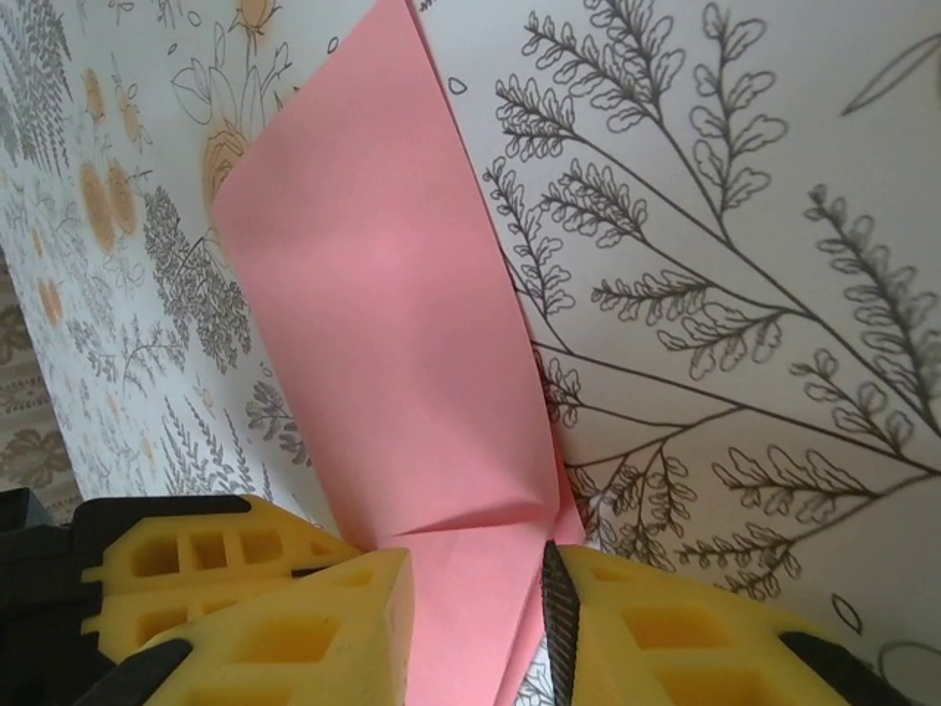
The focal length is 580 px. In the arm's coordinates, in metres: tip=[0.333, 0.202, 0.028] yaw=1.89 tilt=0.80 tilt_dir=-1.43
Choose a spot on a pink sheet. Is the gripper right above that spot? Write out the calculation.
Pink sheet: pixel (358, 231)
Going straight down, the gripper lands at: (548, 526)
Error right in the image ≈ -0.049 m
Error up in the image ≈ 0.051 m
Image right, in the arm's axes = (cos(yaw), sin(yaw)) = (cos(1.89), sin(1.89)) = (-0.314, 0.949)
Image up, in the arm's axes = (-sin(yaw), cos(yaw)) = (-0.949, -0.314)
Move = error right × image right + error up × image up = -0.049 × (-0.314, 0.949) + 0.051 × (-0.949, -0.314) = (-0.033, -0.063) m
Goal = tip + move = (0.333, 0.202) + (-0.033, -0.063) = (0.300, 0.139) m
Length of the move = √((-0.033)² + (-0.063)²) = 0.071 m
Lined up (within 0.02 m)? 0.071 ≥ 0.02, so no
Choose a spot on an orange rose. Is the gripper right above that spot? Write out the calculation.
Orange rose: pixel (93, 190)
Going straight down, the gripper lands at: (548, 526)
Error right in the image ≈ -0.258 m
Error up in the image ≈ 0.058 m
Image right, in the arm's axes = (cos(yaw), sin(yaw)) = (cos(1.89), sin(1.89)) = (-0.314, 0.949)
Image up, in the arm's axes = (-sin(yaw), cos(yaw)) = (-0.949, -0.314)
Move = error right × image right + error up × image up = -0.258 × (-0.314, 0.949) + 0.058 × (-0.949, -0.314) = (0.026, -0.263) m
Goal = tip + move = (0.333, 0.202) + (0.026, -0.263) = (0.359, -0.061) m
Length of the move = √(0.026² + (-0.263)²) = 0.264 m
Lined up (within 0.02 m)? 0.264 ≥ 0.02, so no
